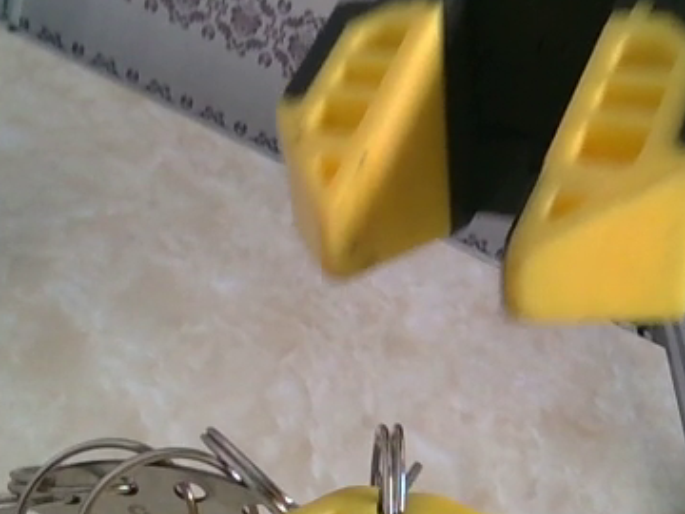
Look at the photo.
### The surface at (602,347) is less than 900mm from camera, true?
Yes

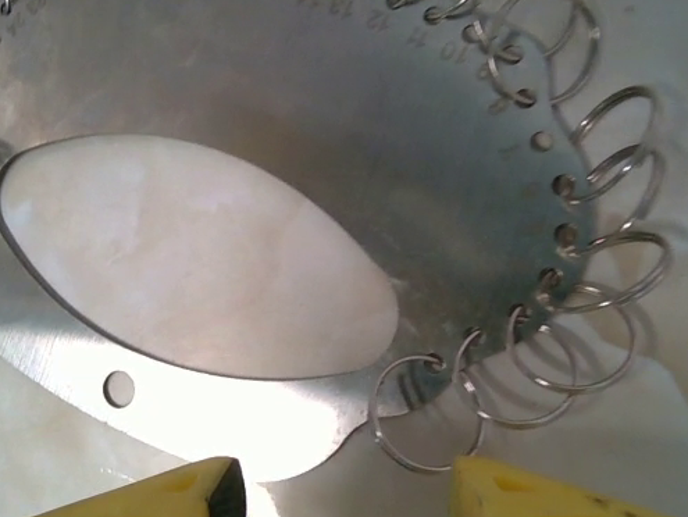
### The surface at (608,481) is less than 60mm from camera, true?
No

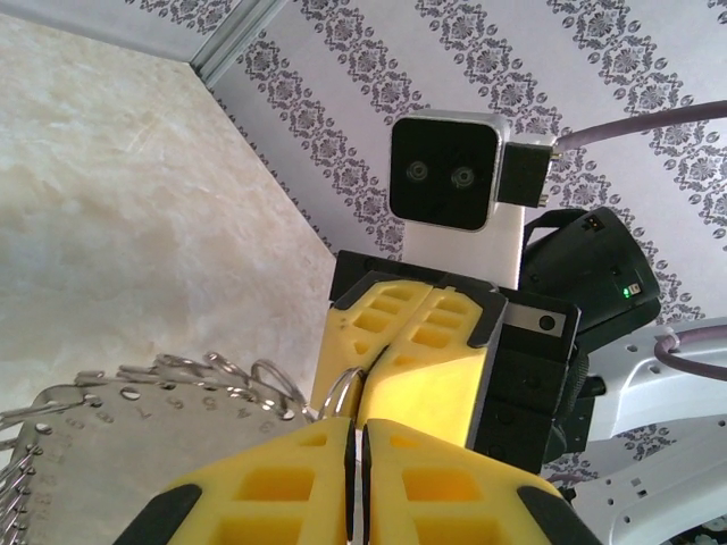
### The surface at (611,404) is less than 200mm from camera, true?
No

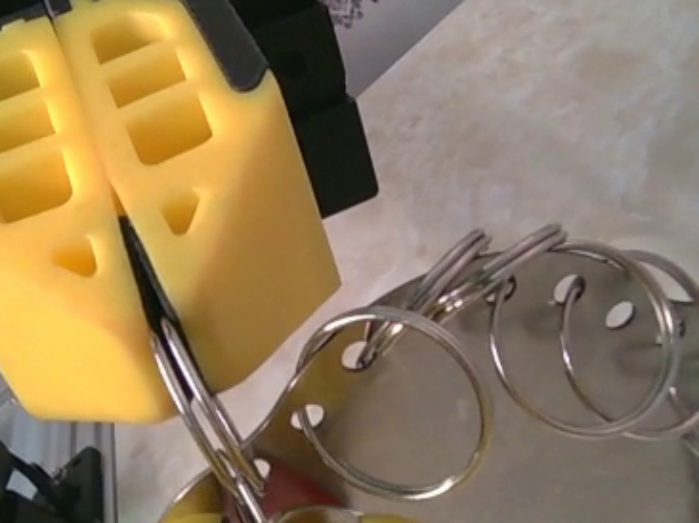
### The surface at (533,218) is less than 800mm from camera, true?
Yes

